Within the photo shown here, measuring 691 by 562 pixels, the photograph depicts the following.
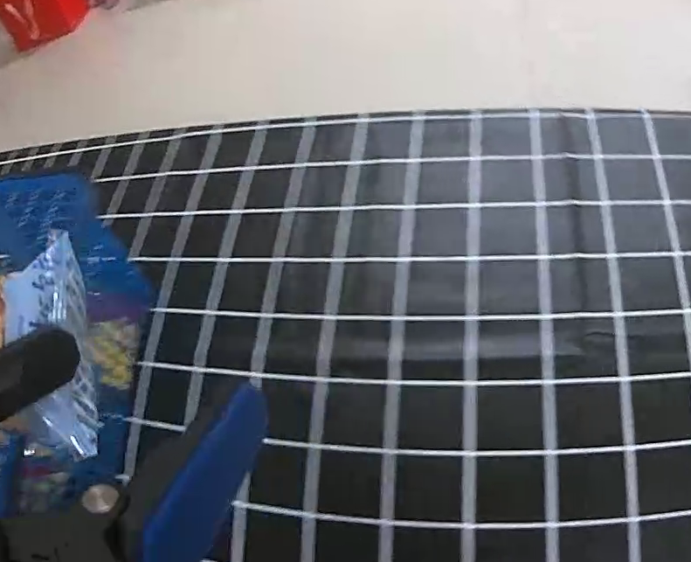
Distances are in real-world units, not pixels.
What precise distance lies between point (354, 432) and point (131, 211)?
0.306 metres

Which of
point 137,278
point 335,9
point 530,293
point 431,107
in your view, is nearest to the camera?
point 530,293

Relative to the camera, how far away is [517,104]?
0.984 m

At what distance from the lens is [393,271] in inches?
15.16

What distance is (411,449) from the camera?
1.067 ft

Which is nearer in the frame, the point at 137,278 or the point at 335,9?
the point at 137,278

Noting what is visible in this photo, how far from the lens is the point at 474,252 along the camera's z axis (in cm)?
37.5

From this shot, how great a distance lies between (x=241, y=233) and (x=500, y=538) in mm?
300

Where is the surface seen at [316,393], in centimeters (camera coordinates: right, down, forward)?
(-2.1, 7.6, 35.9)

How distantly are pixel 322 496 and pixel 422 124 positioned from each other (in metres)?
0.307

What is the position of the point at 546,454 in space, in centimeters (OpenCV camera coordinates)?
(11.7, 10.9, 29.9)

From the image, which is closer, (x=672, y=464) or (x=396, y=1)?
(x=672, y=464)

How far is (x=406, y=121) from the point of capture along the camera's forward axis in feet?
1.473

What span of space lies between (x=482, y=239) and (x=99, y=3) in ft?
6.539

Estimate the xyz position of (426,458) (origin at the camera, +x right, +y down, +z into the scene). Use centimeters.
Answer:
(4.6, 11.1, 32.0)

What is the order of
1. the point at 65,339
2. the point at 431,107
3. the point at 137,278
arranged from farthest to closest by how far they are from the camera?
the point at 431,107 > the point at 137,278 > the point at 65,339

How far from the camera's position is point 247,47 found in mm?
1285

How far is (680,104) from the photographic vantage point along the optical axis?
885 millimetres

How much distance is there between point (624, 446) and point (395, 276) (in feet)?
0.639

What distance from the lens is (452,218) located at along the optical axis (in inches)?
15.48

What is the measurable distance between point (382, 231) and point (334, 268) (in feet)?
0.152

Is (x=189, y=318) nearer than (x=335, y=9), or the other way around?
(x=189, y=318)

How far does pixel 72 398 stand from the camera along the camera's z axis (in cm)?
14.7
